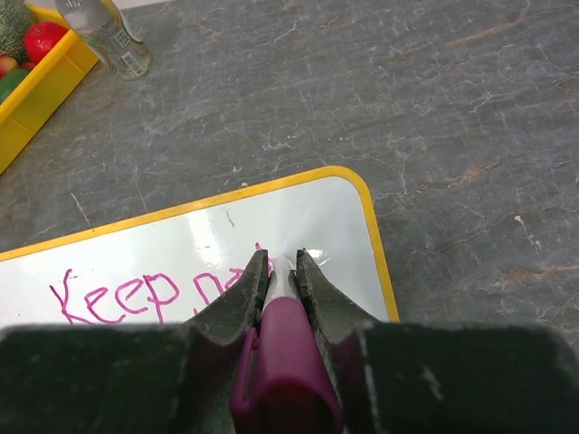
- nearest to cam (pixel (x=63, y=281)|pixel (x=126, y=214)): pixel (x=63, y=281)
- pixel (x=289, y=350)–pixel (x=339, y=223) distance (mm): 134
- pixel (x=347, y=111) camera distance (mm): 397
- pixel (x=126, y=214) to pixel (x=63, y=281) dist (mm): 198
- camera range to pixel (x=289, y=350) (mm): 73
